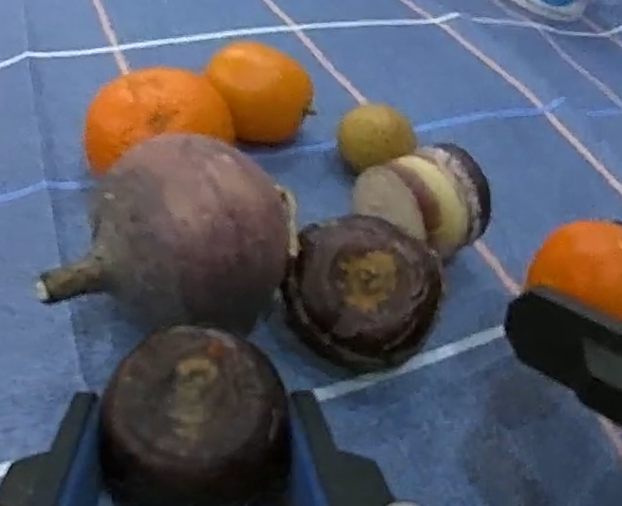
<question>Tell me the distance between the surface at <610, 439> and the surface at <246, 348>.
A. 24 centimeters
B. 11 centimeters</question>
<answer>B. 11 centimeters</answer>
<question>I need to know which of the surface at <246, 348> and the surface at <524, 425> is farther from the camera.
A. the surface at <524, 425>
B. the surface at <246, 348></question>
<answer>A. the surface at <524, 425></answer>
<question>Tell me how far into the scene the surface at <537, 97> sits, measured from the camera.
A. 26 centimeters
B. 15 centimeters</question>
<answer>A. 26 centimeters</answer>
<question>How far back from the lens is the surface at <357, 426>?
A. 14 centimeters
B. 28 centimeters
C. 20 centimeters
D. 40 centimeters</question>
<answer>A. 14 centimeters</answer>
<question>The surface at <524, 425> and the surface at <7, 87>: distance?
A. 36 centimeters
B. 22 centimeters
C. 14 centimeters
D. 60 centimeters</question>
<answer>B. 22 centimeters</answer>
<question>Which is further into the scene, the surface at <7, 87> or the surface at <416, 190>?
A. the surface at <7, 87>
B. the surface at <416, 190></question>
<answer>A. the surface at <7, 87></answer>
